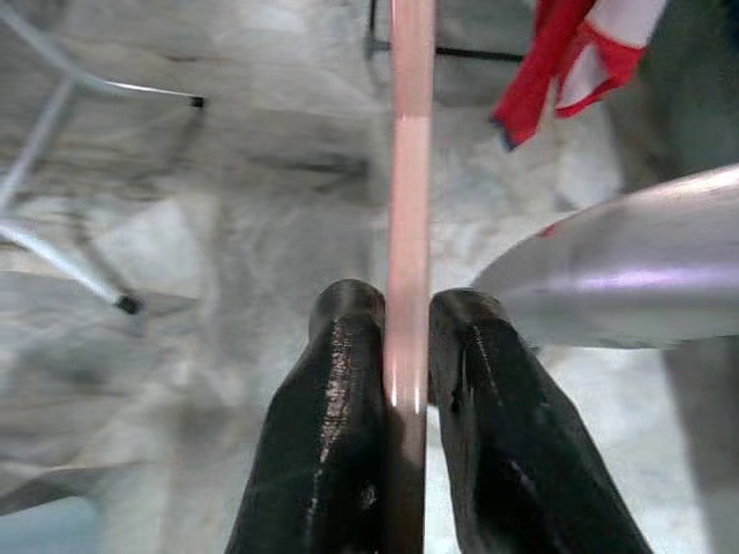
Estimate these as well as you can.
What's the z-distance of the point at (24, 81) from the camera? I need it in millimetres. Digits only. 1007
Between the point at (576, 297) and the point at (295, 317), what's the distance? I need it in millimetres. Digits only. 592
What is the distance between the camera and the point at (240, 146)? I need it in millimetres. Digits only. 964
